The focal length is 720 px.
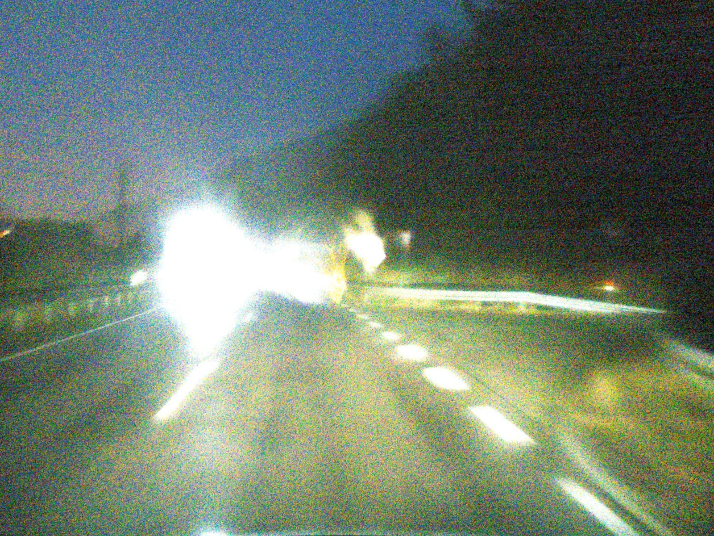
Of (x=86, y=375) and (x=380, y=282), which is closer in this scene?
(x=86, y=375)

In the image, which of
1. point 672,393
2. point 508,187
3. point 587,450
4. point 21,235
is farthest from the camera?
point 508,187

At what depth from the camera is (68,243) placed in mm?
21481

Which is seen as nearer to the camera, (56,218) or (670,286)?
(56,218)

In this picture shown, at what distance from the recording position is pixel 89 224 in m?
23.7

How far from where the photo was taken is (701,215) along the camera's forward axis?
80.7 feet

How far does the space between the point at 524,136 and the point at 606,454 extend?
26.8m

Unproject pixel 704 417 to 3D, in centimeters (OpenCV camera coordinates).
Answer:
(318, 130, 669)

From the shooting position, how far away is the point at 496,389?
914cm

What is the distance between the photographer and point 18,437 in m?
6.49

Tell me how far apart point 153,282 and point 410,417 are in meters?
23.6

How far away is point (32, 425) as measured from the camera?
6.96 meters

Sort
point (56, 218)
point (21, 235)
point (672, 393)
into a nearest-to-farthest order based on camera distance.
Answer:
point (672, 393) < point (21, 235) < point (56, 218)

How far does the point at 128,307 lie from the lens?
25.3 m

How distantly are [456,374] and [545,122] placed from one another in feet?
82.5

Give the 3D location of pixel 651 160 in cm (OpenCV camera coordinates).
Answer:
(1298, -451, 3207)

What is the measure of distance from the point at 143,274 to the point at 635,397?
80.1 feet

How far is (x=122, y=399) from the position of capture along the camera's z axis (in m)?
8.24

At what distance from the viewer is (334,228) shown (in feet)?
121

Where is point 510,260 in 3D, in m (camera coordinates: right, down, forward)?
(7.02, -0.32, 33.16)

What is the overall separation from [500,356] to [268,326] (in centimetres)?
726

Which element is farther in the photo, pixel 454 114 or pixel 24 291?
pixel 454 114

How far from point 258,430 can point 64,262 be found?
16.3 meters
